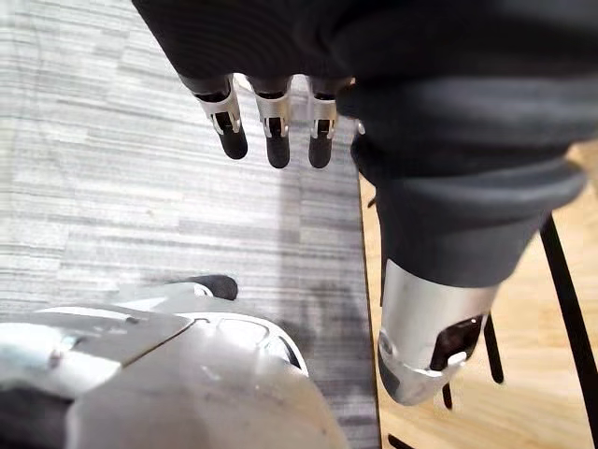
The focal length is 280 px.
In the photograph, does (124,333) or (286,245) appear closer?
(124,333)

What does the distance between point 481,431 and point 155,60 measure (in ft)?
3.312

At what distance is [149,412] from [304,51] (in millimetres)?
156

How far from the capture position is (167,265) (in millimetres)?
585

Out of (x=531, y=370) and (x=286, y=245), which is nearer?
(x=531, y=370)

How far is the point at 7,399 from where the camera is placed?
4.77 inches

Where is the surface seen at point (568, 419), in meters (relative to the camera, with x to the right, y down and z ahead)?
(0.226, 0.161, 0.240)

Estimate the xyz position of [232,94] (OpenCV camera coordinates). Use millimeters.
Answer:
(-36, -66, 135)

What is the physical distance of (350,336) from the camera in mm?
632

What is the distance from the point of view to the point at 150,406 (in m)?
0.130

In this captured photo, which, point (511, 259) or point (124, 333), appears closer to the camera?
point (511, 259)

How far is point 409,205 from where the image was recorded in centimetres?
6.3

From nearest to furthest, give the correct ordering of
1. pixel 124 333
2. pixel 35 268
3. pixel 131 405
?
pixel 131 405, pixel 124 333, pixel 35 268

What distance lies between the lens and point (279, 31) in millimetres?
71

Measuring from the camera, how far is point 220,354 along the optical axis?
203 mm

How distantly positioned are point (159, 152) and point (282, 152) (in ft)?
1.949

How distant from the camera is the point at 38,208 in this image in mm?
560

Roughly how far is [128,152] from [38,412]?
661mm

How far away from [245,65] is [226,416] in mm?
148

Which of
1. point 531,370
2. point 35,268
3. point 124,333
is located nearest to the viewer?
point 124,333

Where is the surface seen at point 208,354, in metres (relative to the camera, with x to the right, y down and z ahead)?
(-0.069, 0.085, 0.200)

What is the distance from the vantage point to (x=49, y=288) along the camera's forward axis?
20.54 inches

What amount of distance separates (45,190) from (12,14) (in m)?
0.522
